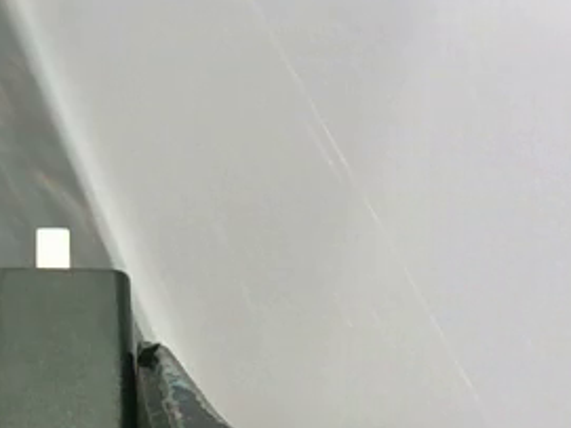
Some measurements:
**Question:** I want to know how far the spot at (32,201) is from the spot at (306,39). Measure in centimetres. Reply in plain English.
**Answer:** 28.0 cm or so.

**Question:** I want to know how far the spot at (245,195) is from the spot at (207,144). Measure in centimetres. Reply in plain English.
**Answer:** 6.3 cm or so.

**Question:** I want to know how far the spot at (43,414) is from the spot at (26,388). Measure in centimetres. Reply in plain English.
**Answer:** 0.5 cm or so.

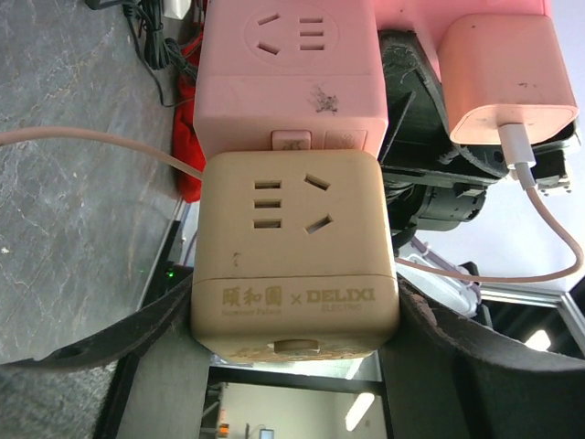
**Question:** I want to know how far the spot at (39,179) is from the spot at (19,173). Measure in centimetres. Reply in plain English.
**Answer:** 1.9 cm or so.

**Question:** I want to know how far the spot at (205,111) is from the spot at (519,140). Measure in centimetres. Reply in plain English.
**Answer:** 11.3 cm or so.

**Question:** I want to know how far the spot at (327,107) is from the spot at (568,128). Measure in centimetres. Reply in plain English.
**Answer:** 20.5 cm or so.

